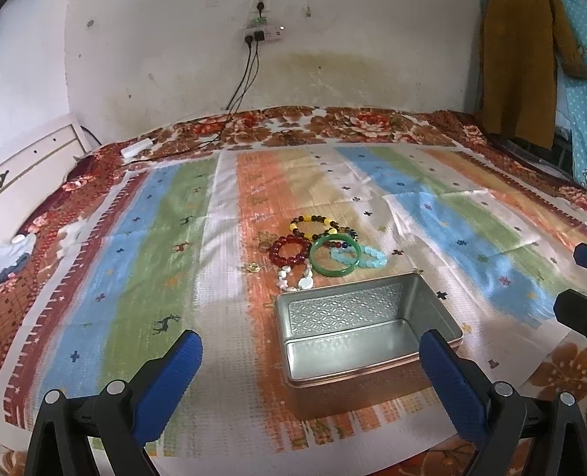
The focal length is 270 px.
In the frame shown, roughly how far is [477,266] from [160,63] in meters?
1.317

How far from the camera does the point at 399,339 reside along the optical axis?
24.8 cm

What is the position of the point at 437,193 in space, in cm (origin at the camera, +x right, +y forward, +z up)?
(33.5, 55.4, 11.0)

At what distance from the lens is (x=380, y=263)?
36.3 centimetres

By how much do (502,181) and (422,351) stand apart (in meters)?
0.890

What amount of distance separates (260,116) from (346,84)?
423 mm

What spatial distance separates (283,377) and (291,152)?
69.8cm

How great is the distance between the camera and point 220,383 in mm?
218

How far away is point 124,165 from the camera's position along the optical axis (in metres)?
0.833

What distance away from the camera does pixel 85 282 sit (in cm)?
34.2

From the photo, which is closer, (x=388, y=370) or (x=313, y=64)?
(x=388, y=370)

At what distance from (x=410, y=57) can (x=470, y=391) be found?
1.436 metres

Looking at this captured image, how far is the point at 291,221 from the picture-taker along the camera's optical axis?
1.542 ft

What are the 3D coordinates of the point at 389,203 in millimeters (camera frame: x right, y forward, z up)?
(190, 506, 72)

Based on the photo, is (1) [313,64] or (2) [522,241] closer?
(2) [522,241]

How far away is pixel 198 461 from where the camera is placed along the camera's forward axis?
15.0 cm

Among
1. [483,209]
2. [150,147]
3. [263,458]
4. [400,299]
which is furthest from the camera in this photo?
[150,147]

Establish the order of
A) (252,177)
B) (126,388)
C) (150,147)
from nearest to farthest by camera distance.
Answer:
(126,388) < (252,177) < (150,147)

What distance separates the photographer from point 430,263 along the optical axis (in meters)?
0.350

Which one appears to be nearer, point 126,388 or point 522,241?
point 126,388

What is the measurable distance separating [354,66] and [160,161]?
923 millimetres

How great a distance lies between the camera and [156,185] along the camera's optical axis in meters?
0.662

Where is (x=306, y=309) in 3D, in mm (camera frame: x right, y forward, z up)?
(12, 241, -66)
